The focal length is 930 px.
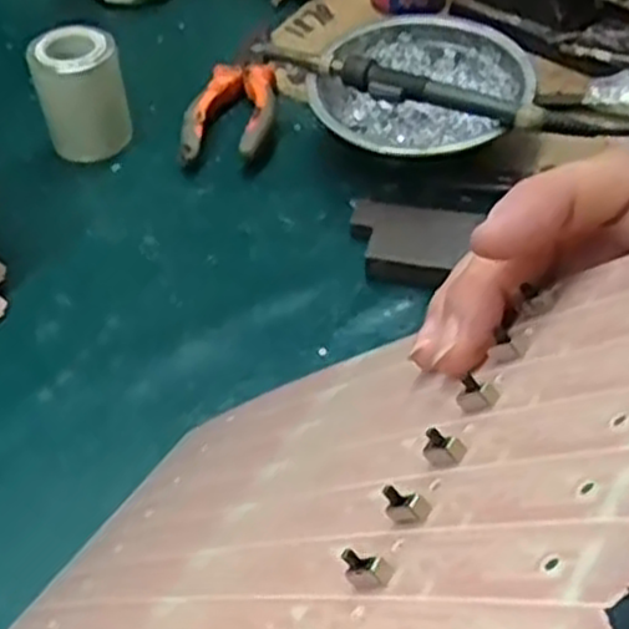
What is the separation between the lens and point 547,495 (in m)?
0.172

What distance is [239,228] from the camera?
523 millimetres

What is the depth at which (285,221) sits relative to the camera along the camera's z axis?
524mm

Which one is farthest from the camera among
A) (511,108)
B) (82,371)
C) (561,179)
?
(511,108)

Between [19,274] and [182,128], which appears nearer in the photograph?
[19,274]

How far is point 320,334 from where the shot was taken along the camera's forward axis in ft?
1.535

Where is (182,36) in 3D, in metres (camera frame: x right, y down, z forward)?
(-0.091, -0.191, 0.653)

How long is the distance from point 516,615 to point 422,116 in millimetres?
438

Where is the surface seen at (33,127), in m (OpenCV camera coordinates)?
(-0.175, -0.116, 0.587)

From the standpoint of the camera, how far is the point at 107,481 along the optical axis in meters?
0.407

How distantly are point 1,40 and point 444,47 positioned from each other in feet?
1.024

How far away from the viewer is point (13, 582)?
0.377m

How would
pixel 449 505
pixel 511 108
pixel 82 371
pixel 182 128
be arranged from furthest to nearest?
1. pixel 182 128
2. pixel 511 108
3. pixel 82 371
4. pixel 449 505

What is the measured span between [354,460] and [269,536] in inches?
1.17

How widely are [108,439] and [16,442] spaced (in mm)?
42

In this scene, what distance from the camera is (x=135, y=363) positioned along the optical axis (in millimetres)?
454

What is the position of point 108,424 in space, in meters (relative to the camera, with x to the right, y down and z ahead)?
(-0.095, 0.051, 0.430)

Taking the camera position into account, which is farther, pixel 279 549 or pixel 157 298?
pixel 157 298

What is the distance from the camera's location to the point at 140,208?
1.770 ft

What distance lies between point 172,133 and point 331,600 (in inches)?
16.98

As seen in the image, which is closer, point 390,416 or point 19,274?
point 390,416

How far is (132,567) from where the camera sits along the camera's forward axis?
0.302m

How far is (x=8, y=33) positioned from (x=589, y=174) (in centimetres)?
55.9
